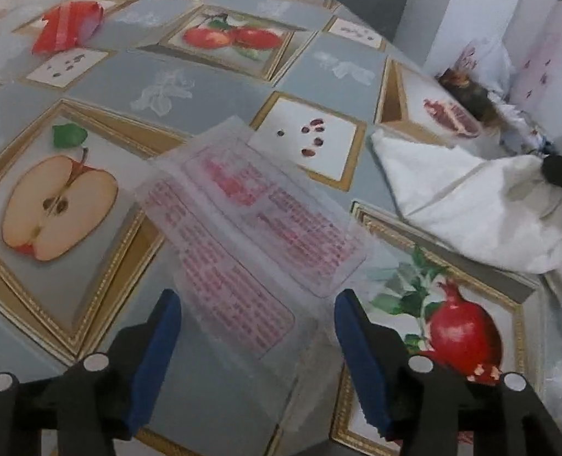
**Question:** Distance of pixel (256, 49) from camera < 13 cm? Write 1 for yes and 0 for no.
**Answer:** 0

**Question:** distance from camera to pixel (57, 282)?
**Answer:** 12.4 cm.

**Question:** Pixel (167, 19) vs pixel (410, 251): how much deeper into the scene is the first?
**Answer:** 11.9 cm.

